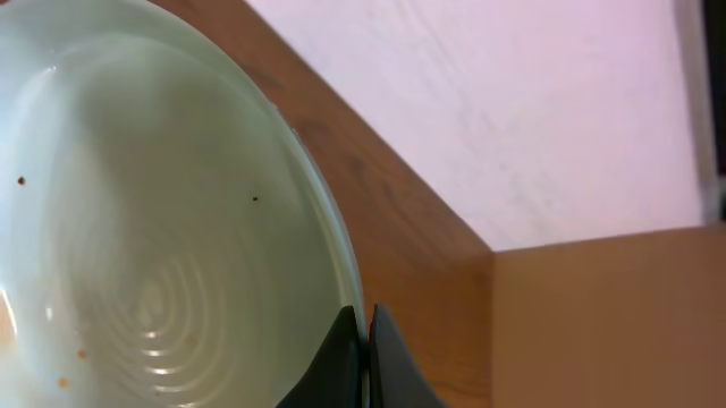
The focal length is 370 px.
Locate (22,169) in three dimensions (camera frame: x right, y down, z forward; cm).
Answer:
(-12.5, -1.2, 13.5)

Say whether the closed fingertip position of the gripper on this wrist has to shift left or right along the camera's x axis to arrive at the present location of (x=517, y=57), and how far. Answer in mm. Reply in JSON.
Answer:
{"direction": "right", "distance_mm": 180}

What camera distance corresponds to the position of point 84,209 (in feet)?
0.441

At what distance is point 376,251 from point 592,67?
0.336 metres

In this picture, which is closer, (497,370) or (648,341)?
(648,341)

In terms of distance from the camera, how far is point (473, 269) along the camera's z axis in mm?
727

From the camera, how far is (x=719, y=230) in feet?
1.993

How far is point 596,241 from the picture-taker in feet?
2.349

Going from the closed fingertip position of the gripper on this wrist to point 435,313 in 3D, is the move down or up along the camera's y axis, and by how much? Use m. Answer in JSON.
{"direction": "down", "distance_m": 0.141}

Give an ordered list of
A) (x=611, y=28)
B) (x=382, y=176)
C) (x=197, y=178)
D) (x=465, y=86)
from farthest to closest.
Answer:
(x=382, y=176) → (x=465, y=86) → (x=611, y=28) → (x=197, y=178)

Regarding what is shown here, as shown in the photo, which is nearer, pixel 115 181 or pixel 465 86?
pixel 115 181

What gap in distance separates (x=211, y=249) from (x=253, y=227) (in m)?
0.018

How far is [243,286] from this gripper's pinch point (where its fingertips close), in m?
0.046

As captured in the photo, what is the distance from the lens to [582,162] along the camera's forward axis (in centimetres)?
54.0

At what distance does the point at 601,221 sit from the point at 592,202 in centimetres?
7.2

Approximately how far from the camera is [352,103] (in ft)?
1.704

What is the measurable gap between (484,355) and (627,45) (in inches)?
21.47

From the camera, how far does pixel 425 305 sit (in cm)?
56.5

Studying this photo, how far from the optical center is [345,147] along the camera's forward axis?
1.630 feet

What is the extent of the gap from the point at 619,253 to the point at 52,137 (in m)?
0.818

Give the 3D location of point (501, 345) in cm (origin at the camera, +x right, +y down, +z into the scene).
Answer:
(28.2, 28.3, 72.5)

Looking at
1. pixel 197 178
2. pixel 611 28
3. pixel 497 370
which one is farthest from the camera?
pixel 497 370

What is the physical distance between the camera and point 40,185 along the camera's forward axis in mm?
136

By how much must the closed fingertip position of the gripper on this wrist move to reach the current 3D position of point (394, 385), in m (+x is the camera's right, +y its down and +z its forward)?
(0.006, -0.006, -0.037)

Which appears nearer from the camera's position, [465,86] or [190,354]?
[190,354]

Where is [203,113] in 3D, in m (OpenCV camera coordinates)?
(-0.049, -0.028, 0.116)

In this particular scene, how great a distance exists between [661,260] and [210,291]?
77.5cm
